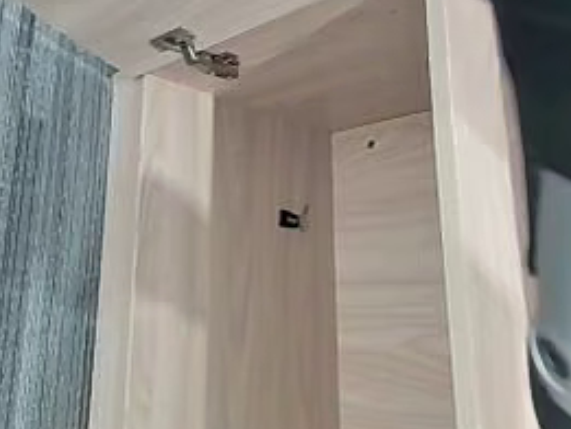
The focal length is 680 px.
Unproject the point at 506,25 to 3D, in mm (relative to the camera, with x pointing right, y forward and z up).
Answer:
(23, 71, 20)

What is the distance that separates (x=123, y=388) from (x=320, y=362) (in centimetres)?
29.7

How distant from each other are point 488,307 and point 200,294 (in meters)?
0.382

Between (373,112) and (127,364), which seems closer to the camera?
(127,364)

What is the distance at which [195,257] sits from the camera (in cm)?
78.8

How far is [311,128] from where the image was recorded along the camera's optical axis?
944 millimetres

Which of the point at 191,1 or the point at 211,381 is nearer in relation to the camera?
the point at 191,1

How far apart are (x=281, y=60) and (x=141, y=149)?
0.184m

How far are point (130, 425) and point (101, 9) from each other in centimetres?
41.3

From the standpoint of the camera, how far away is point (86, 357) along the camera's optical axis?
759 millimetres

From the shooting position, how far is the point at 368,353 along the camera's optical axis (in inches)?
35.75

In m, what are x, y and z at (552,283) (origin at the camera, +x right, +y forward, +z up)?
(0.033, 0.090, -0.008)

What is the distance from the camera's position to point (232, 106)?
2.793 ft

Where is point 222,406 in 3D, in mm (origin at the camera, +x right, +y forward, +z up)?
(-72, 798, -210)

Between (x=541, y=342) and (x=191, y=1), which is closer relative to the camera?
(x=541, y=342)

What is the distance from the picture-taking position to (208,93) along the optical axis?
820 mm

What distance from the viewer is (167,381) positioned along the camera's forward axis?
74.6 cm

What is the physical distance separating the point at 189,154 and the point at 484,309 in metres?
0.417

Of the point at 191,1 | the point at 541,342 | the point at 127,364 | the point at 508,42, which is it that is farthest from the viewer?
the point at 127,364

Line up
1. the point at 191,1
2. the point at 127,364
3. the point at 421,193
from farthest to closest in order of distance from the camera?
the point at 421,193
the point at 127,364
the point at 191,1

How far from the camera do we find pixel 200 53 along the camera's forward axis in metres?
0.693

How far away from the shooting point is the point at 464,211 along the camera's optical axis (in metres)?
0.492

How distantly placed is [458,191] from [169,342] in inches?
15.34
